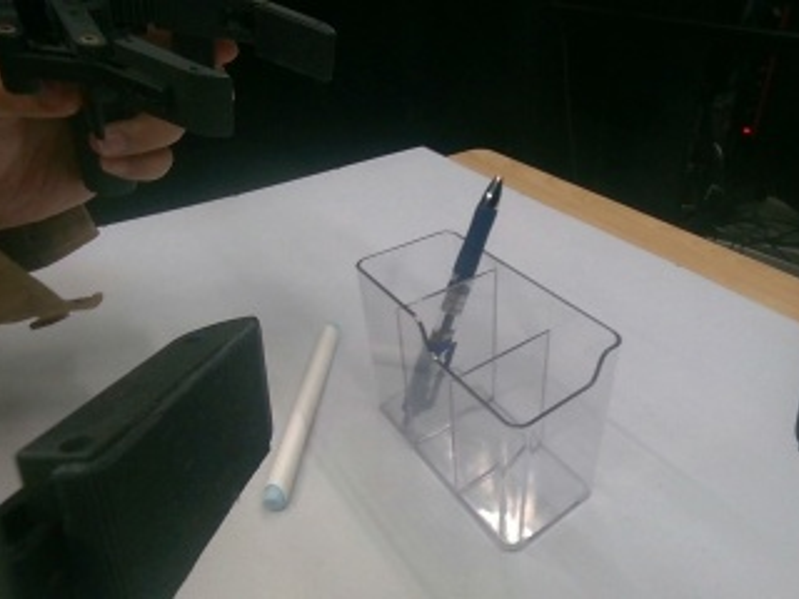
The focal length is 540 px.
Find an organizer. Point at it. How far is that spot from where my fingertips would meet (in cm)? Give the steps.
Where the fingertips would meet: at (514, 341), depth ~ 11.2 cm
Organizer: at (530, 385), depth ~ 27.2 cm
Ahead = object depth - fingertip depth = 27.2 - 11.2 = 16.0 cm
Right of the fingertips ~ 2.1 cm
Down from the fingertips ~ 3.4 cm
Distance = sqrt(ahead**2 + right**2 + down**2) = sqrt(16.0**2 + 2.1**2 + 3.4**2) = 16.5 cm
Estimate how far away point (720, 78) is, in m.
1.880
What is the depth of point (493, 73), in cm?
135.9
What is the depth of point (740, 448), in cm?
30.5
